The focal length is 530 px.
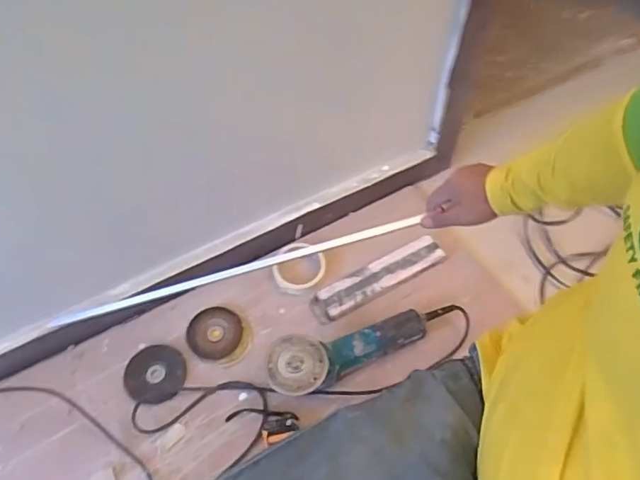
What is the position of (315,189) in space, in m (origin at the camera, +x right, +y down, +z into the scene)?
(-0.009, -0.105, 1.100)

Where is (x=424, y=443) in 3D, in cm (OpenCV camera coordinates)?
(7.7, 15.0, 38.8)

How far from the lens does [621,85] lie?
1269 millimetres

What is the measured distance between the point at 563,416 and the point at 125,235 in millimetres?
923

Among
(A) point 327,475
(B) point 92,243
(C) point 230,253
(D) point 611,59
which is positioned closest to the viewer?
(A) point 327,475

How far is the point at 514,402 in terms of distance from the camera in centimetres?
36.0

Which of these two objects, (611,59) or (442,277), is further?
(611,59)

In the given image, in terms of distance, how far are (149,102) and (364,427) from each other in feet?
2.401

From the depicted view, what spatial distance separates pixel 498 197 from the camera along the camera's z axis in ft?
2.097

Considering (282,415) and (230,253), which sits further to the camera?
(230,253)

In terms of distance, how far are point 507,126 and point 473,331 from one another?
54.2cm

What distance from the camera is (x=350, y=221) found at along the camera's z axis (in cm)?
105.2

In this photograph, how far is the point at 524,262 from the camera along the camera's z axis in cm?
99.9

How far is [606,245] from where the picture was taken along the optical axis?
1.008m

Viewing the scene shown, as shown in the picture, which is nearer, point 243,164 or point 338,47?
point 338,47

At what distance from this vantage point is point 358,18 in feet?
2.715

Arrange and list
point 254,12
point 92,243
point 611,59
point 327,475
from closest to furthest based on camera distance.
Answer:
point 327,475 → point 254,12 → point 92,243 → point 611,59

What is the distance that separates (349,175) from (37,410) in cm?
69.4

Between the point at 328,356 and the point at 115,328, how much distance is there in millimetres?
381

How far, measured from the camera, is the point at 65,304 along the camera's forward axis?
1.027 meters

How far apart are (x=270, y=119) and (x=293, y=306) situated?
348mm

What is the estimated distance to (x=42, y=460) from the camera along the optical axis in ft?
2.711

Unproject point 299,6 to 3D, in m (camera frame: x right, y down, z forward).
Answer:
(-0.031, -0.354, 0.802)
